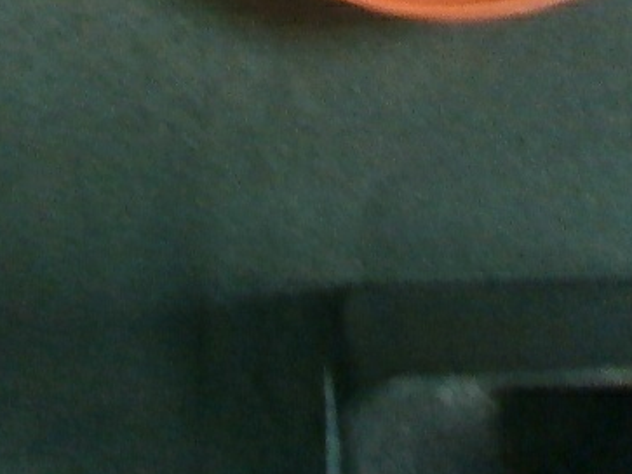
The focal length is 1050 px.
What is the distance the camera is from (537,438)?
25.4 centimetres

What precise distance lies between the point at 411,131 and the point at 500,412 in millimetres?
69

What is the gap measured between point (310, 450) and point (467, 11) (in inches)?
4.40

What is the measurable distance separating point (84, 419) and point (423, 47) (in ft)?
0.395

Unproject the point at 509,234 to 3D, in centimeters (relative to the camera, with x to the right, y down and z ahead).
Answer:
(4.6, -0.1, 25.4)

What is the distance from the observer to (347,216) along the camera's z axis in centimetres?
25.3

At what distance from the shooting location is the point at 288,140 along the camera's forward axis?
0.252 m

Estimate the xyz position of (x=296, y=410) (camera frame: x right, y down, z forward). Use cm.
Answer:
(-0.5, 4.1, 25.5)

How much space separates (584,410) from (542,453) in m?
0.014

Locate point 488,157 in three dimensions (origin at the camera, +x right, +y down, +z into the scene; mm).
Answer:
(41, -19, 253)

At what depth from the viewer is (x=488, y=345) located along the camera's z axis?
0.146m

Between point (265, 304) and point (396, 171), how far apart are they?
45 mm

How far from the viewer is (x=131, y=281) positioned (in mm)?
253

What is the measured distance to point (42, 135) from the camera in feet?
0.824

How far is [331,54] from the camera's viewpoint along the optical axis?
0.251 m

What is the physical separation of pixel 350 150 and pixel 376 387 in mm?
134

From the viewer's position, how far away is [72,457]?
10.04 inches

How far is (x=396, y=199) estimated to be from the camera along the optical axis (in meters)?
0.253
